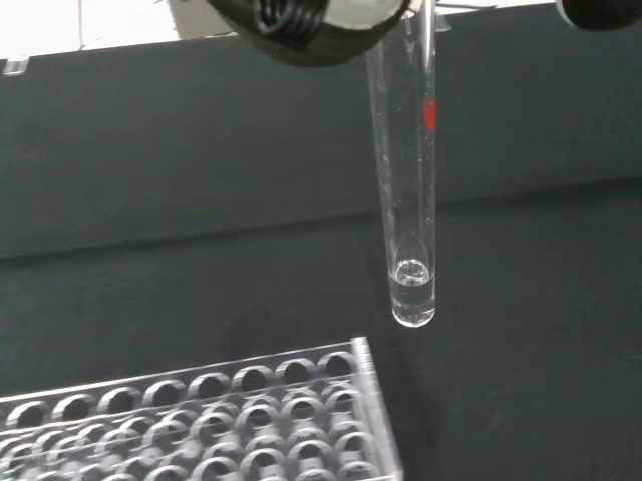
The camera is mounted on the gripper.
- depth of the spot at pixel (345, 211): 53 cm.
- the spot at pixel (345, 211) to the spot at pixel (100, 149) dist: 25 cm.
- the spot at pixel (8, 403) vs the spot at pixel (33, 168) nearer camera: The spot at pixel (8, 403).
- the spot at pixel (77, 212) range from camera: 54 cm.
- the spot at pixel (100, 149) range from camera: 60 cm.
